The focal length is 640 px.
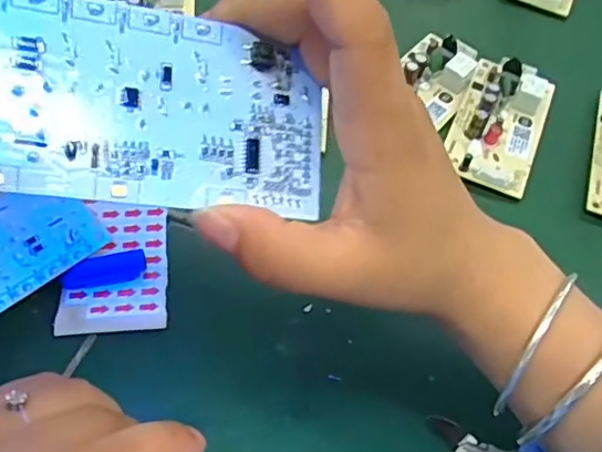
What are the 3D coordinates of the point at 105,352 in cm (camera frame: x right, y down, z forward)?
(-9.4, 6.2, 31.2)

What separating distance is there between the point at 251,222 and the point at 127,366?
0.162 meters

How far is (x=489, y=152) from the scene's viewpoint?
39.9cm

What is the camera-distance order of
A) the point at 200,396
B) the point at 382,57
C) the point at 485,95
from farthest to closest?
the point at 485,95 > the point at 200,396 > the point at 382,57

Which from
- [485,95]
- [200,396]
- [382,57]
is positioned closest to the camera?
[382,57]

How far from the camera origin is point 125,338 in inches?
12.46

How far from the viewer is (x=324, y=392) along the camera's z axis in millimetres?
304

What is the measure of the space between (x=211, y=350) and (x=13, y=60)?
0.177m

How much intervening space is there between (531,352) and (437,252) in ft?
0.166

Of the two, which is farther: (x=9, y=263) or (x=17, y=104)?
(x=9, y=263)

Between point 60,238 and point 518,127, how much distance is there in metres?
0.283

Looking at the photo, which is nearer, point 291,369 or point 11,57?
point 11,57

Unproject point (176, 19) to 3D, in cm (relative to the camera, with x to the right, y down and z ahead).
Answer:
(-3.5, -5.8, 19.0)

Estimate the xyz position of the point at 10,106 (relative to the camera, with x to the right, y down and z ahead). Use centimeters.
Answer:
(-7.5, -3.0, 17.2)

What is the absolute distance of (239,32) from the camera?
195 millimetres

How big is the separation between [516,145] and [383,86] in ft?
0.833

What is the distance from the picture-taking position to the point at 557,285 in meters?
0.222

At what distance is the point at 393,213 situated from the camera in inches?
7.44

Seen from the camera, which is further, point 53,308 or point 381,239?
point 53,308

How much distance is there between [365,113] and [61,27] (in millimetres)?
84

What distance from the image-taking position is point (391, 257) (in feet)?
0.634

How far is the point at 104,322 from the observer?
320mm

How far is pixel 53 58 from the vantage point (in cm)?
17.7
